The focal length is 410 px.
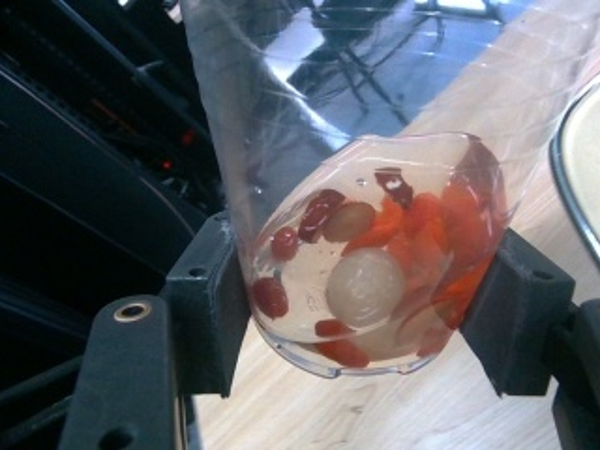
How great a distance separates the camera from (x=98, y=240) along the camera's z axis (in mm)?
1175

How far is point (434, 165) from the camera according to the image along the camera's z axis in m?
0.067

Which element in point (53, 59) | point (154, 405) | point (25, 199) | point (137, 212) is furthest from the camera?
point (53, 59)

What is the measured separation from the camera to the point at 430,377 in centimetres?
25.6

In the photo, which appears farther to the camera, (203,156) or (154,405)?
(203,156)

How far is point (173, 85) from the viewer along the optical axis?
1771 mm

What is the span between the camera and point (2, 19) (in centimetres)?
148.4

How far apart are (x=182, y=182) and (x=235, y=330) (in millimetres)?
1713

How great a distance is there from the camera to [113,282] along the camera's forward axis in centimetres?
122.8

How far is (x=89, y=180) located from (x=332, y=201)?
127.6 cm

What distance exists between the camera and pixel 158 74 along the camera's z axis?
4.554 ft

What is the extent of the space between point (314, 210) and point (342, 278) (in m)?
0.015

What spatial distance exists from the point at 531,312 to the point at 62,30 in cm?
169.3

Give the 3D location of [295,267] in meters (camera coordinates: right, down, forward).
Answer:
(-0.001, 0.008, 0.079)

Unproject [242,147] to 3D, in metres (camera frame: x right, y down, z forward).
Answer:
(-0.010, -0.013, 0.070)

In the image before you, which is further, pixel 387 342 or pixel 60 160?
pixel 60 160

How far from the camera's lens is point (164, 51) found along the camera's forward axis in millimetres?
1710

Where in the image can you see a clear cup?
[385,254]
